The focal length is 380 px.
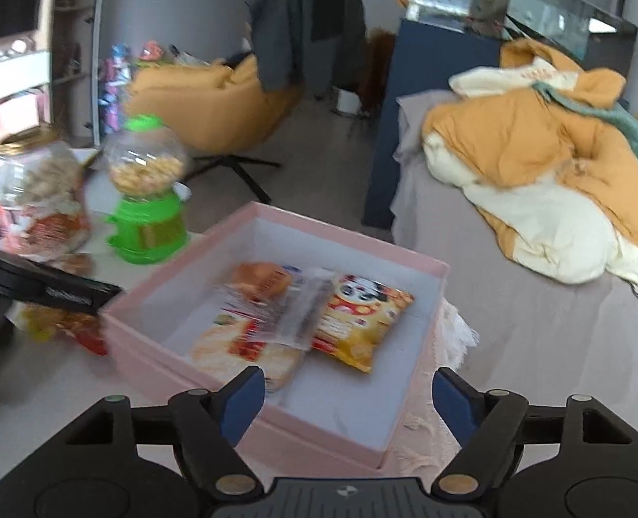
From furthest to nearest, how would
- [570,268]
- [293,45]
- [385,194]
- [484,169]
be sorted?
[385,194] → [293,45] → [484,169] → [570,268]

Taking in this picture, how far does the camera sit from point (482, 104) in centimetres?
82.7

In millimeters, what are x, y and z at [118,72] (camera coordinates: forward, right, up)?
(2483, -1638, 1531)

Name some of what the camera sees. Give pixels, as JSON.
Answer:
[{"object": "pink box", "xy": [220, 373]}]

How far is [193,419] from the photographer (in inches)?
3.02

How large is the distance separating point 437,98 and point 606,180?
71.6 centimetres

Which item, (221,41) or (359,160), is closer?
(359,160)

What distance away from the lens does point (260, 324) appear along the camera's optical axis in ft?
0.946

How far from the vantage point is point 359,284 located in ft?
1.097

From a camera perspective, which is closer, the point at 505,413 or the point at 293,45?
the point at 505,413

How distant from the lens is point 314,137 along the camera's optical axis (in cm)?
277.5

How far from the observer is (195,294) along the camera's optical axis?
1.021 ft

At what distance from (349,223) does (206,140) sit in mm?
731

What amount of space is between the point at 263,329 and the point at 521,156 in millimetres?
712

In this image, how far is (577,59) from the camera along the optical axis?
1209 millimetres

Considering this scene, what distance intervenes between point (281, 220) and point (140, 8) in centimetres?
322.5

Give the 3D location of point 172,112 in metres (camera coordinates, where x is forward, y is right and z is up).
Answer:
(1.427, -0.619, 0.621)

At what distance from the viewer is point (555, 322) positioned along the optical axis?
483 mm
